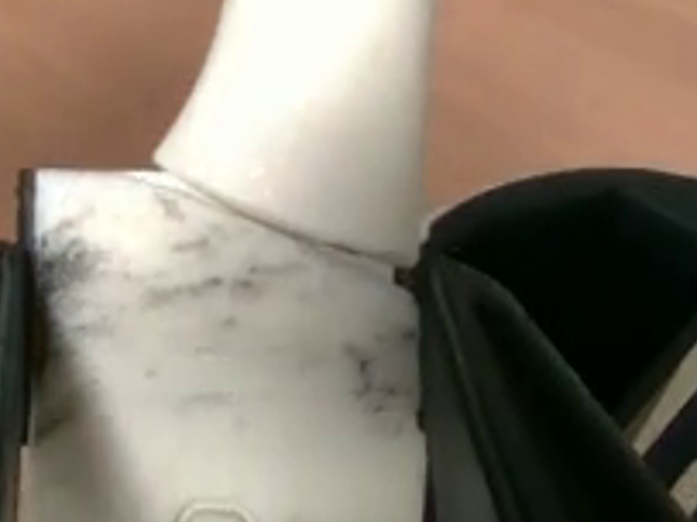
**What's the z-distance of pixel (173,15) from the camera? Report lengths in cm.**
72.9 cm

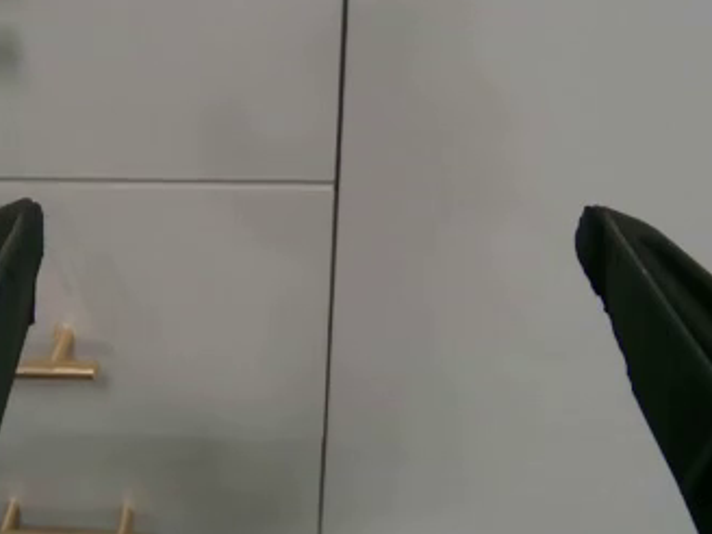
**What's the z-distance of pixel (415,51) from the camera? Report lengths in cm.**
30.1 cm

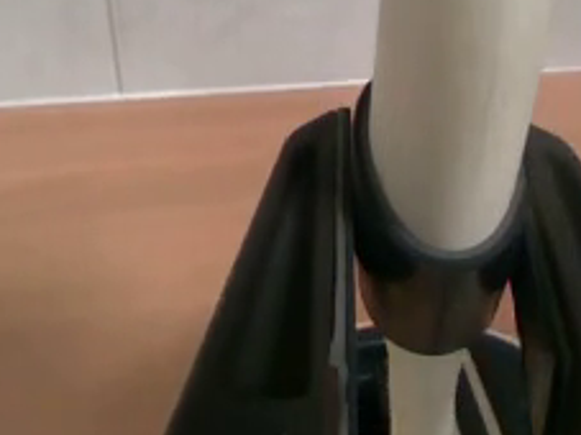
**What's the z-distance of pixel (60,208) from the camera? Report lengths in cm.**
65.7 cm

